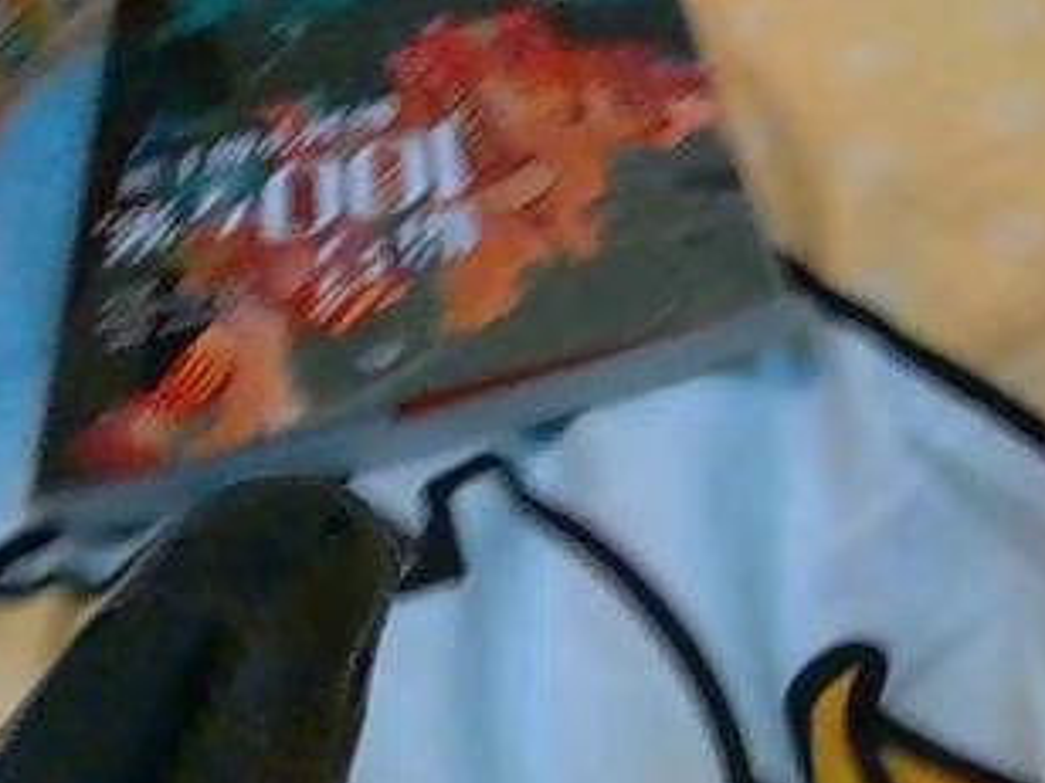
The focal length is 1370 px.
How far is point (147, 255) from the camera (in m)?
0.275
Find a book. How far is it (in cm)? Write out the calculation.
Location: (412, 161)
Endpoints: (76, 267), (696, 57)
Span in pixels = √((696 − 76)² + (267 − 57)²) = 655 px
Physical span ≈ 13.4 cm
Depth = focal length × physical span ÷ span in pixels = 1370 × 13.4 ÷ 655 = 28.0 cm
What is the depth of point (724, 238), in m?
0.251
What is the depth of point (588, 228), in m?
0.258
